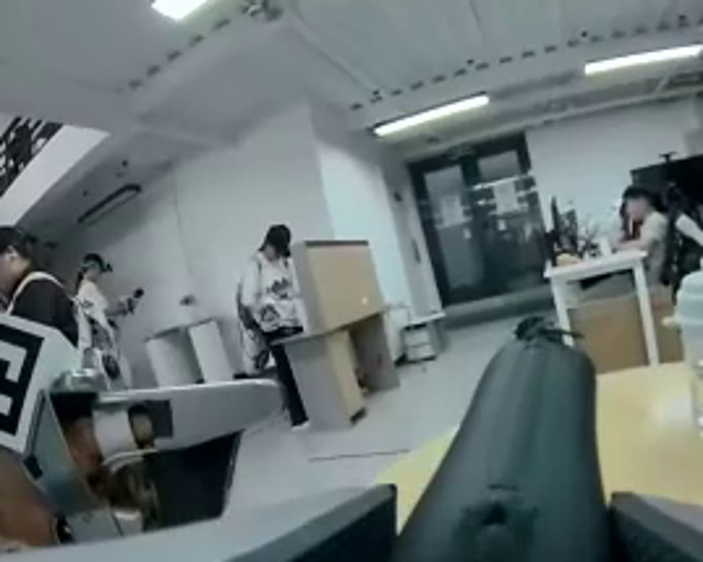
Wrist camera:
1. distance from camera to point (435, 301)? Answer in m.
5.398 metres
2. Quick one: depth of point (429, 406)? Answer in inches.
112.7 inches
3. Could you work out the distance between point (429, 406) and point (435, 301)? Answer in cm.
268.2 centimetres
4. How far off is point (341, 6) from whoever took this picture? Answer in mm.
2734 millimetres
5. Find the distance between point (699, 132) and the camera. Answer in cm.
362.1 centimetres
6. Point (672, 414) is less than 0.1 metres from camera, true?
no
